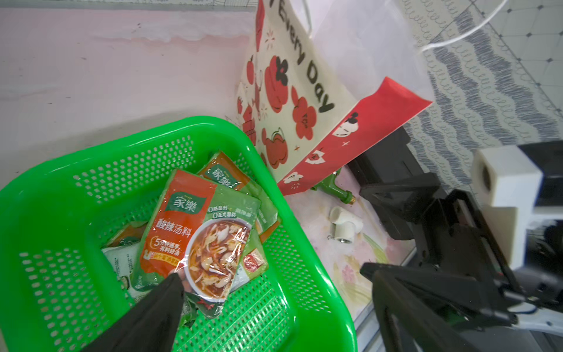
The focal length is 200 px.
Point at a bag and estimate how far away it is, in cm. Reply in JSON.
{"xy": [309, 125], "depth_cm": 19.2}
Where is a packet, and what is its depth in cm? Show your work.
Pixel: (196, 235)
Opposite edges: (149, 226), (239, 260)
Size in pixels = sqrt((239 - 149)**2 + (260 - 226)**2) = 96 px
Physical size ~ 12.1 cm
Depth = focal length * physical size / size in pixels = 200 * 12.1 / 96 = 25.2 cm
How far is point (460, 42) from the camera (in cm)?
46.0
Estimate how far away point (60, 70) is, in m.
0.314
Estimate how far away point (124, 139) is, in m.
0.228
